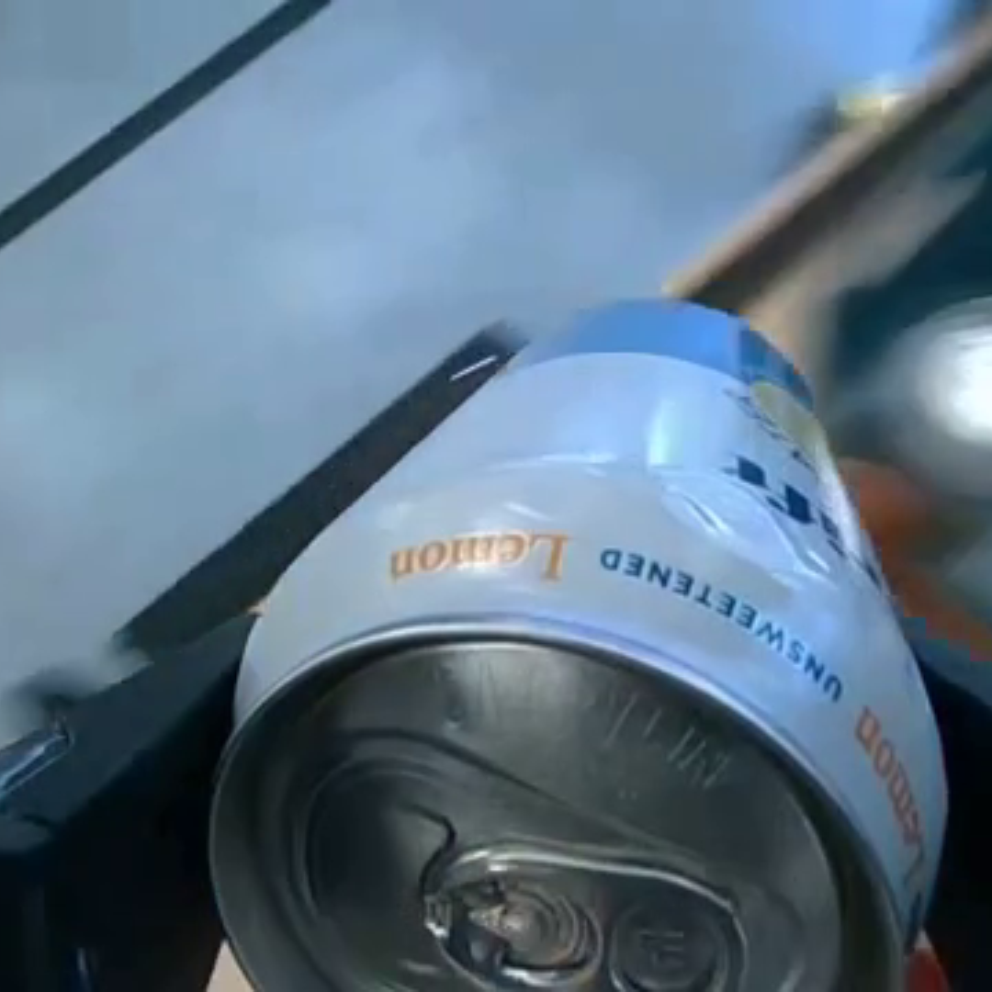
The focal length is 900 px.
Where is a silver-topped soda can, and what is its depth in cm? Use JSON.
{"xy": [585, 761], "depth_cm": 6.8}
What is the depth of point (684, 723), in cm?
6.6
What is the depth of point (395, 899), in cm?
7.5
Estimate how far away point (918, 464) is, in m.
0.279
